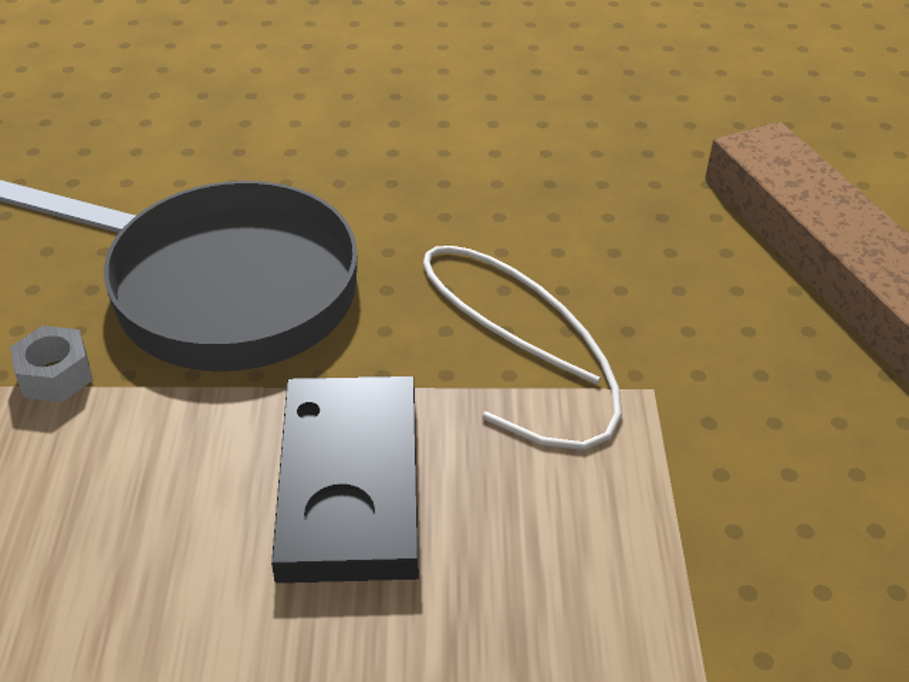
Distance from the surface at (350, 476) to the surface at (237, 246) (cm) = 18.2
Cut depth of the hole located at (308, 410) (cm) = 0.4
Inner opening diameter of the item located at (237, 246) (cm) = 12.3
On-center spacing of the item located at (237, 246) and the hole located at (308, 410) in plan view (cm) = 11.2
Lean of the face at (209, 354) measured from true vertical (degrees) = 4
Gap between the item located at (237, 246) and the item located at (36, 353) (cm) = 2.1
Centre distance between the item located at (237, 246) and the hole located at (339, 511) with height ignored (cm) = 17.0
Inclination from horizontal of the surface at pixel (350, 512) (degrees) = 0
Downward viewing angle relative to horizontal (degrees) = 45
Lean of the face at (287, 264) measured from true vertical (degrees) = 90
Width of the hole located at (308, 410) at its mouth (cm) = 1.0
